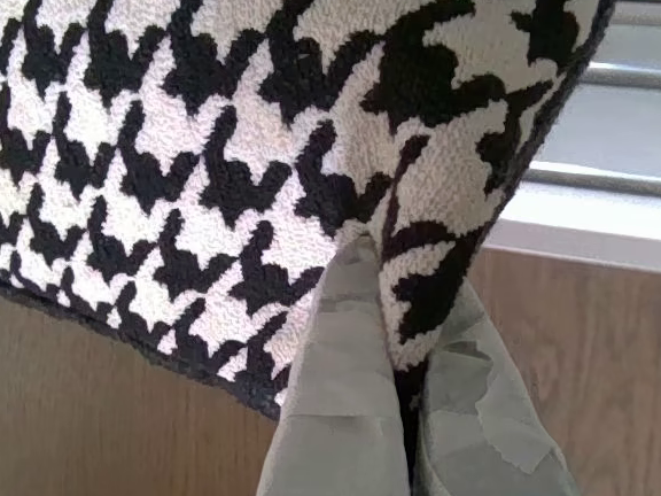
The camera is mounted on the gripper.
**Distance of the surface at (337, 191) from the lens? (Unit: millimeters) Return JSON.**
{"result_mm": 133}

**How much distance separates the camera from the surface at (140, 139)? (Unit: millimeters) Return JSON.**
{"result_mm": 156}

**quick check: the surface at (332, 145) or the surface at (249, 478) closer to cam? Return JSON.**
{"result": "surface at (332, 145)"}

